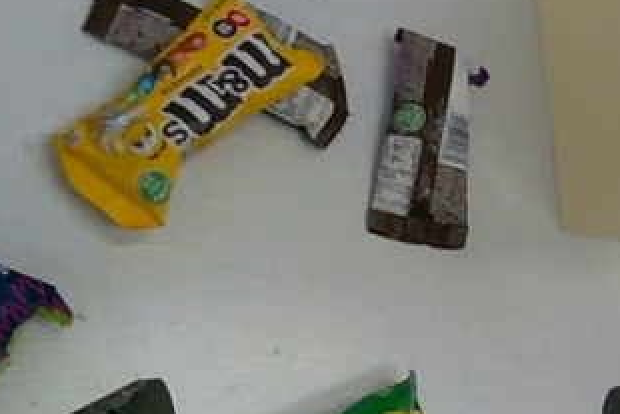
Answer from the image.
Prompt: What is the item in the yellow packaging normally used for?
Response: Eating as a snack

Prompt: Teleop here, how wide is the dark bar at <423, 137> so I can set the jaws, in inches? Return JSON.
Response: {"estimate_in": 1.9}

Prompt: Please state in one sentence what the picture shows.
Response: The picture shows a yellow M&M's packet and two dark brown wrapped bars on a white surface, with parts of other colourful packets at the edges.

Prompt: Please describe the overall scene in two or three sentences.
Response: Several packaged snacks are scattered on a white surface. A yellow M&M's packet lies across a dark brown wrapped bar, and a similar bar lies separately to the right. Parts of a dark purple packet, a green packet and a beige object are visible at the edges, along with dark parts that appear to belong to a gripper.

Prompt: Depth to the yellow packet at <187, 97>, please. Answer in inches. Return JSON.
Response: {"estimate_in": 14.4}

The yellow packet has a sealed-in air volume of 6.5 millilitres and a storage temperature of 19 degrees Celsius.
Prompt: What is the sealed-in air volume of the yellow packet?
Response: 6.5 millilitres

